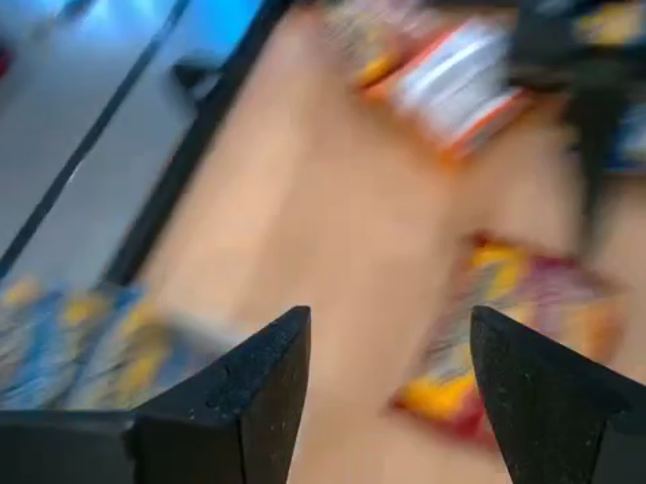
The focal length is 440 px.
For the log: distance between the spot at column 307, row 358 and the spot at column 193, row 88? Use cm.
About 44.8 centimeters

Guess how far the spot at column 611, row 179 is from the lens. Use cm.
About 18.2 centimeters

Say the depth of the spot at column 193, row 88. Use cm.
About 47.9 centimeters

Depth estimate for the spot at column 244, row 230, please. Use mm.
About 392 millimeters

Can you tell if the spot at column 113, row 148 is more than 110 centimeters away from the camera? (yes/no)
Yes

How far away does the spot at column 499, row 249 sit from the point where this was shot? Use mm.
About 306 millimeters

